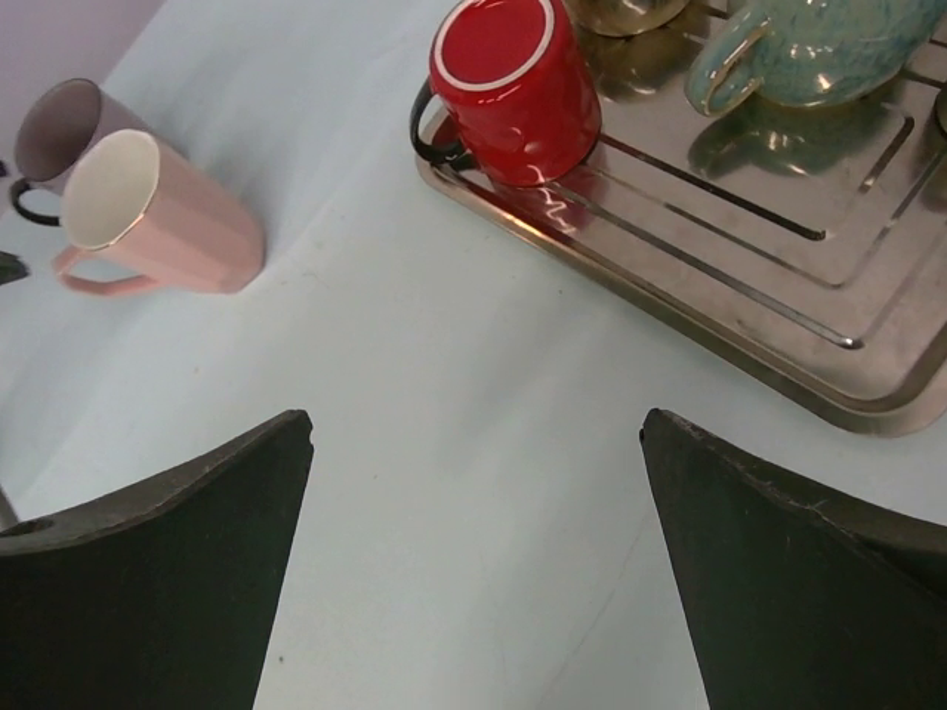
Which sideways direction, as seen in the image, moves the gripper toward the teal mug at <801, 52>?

right

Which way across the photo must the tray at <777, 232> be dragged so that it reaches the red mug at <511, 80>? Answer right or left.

left

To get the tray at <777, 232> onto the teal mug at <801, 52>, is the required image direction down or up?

up

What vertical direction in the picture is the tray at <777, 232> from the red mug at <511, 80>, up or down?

down

